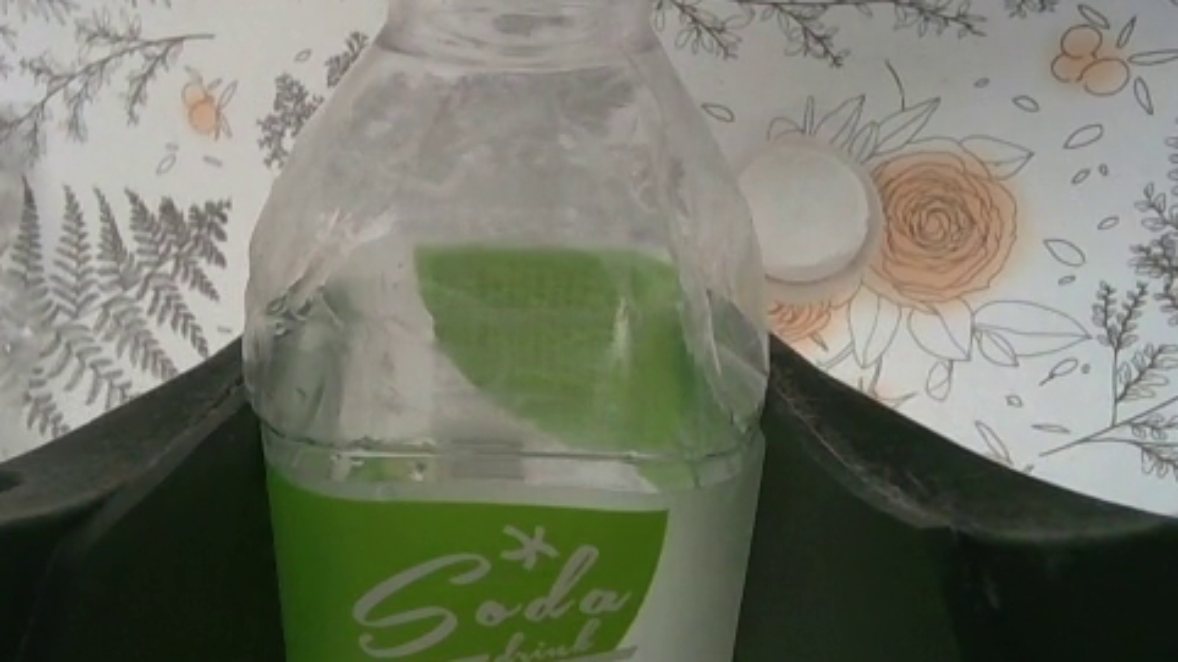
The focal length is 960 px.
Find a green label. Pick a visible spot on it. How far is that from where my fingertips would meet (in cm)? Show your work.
Where the fingertips would meet: pixel (514, 313), depth ≈ 14.9 cm
Green label: pixel (448, 621), depth ≈ 9.6 cm
Forward = object depth − fingertip depth = 9.6 − 14.9 = -5.3 cm
Right of the fingertips ≈ -0.6 cm
Down from the fingertips ≈ 2.4 cm
Straight-line distance = √(forward² + right² + down²) = √((-5.3)² + (-0.6)² + 2.4²) = 5.8 cm
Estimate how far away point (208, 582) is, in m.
0.086
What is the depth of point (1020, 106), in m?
0.227
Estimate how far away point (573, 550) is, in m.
0.095
